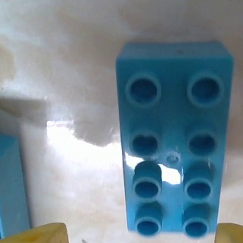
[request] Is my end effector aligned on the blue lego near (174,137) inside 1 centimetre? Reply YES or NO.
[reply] NO.
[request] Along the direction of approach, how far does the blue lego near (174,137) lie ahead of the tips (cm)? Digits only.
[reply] 0.9
